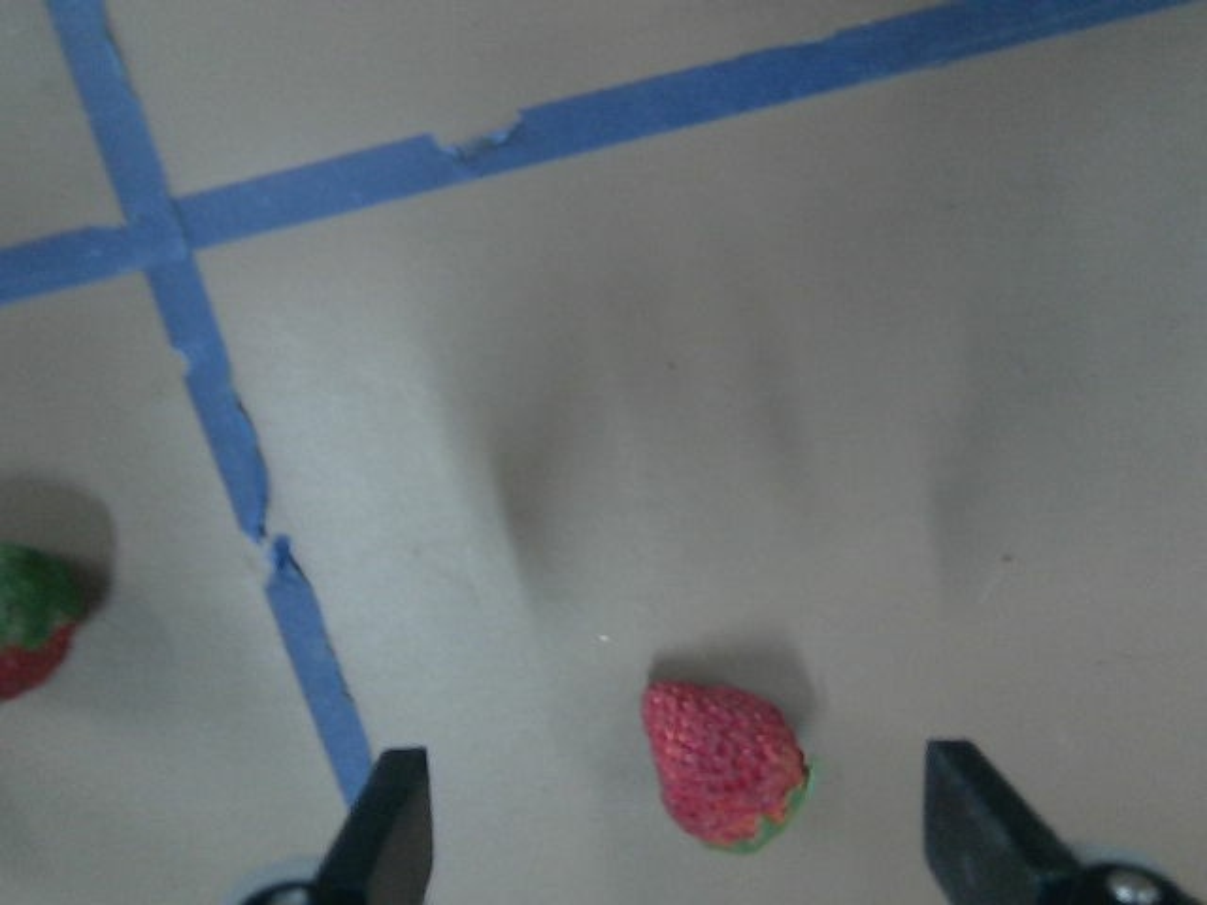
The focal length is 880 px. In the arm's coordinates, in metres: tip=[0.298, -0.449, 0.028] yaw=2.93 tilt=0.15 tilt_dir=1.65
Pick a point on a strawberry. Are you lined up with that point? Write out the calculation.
Strawberry: pixel (730, 764)
Spot straight below the gripper: (659, 699)
Gap right in the picture ~ 0.013 m
Gap up in the picture ~ -0.008 m
Picture right, in the arm's axes = (cos(yaw), sin(yaw)) = (cos(2.93), sin(2.93)) = (-0.978, 0.210)
Picture up, in the arm's axes = (-sin(yaw), cos(yaw)) = (-0.210, -0.978)
Move = gap right * picture right + gap up * picture up = 0.013 * (-0.978, 0.210) + (-0.008) * (-0.210, -0.978) = (-0.011, 0.011) m
Target = tip + move = (0.298, -0.449) + (-0.011, 0.011) = (0.287, -0.438) m
Distance to move = sqrt((-0.011)**2 + 0.011**2) = 0.016 m
Lined up (within 0.02 m)? 0.016 < 0.02, so yes
